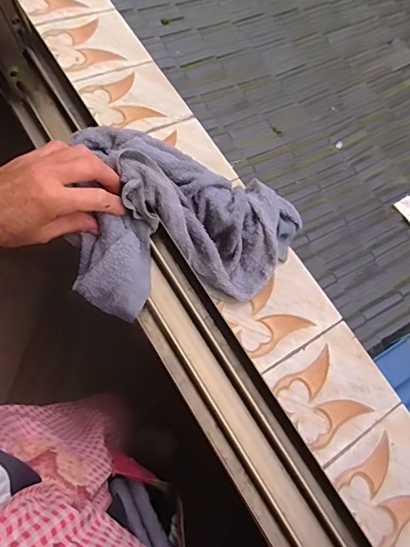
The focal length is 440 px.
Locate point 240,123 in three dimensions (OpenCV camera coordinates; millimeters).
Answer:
(212, -905, 2625)

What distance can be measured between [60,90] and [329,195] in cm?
228.6

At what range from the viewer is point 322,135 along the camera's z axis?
271.2 cm

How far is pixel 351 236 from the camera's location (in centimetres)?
249.0

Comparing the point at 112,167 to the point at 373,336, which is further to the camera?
the point at 373,336

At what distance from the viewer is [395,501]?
40.4cm

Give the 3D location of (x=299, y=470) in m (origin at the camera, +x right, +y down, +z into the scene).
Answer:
(0.081, 0.170, 0.375)

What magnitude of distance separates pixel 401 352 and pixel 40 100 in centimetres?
218.0

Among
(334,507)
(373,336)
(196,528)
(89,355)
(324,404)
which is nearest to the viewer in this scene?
(334,507)

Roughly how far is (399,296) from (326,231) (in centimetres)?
52.7

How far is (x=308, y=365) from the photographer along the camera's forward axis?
437 millimetres

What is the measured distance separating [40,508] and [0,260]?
134.5 cm

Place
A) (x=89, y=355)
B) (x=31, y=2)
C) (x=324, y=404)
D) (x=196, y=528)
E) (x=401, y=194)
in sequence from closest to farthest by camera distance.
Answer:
(x=324, y=404) → (x=31, y=2) → (x=196, y=528) → (x=89, y=355) → (x=401, y=194)

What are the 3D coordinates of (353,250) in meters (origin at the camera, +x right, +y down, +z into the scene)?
(0.831, -0.131, 2.443)

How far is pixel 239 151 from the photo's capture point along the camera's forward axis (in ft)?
8.26

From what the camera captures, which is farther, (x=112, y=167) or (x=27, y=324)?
(x=27, y=324)

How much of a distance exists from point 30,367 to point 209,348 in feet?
3.59

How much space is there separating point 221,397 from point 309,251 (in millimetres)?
2093

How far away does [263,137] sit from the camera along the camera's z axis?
2608mm

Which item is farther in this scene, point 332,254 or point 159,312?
point 332,254

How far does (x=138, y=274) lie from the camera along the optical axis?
39.8 centimetres

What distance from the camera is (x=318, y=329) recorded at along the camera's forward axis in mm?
455

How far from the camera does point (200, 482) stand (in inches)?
44.57
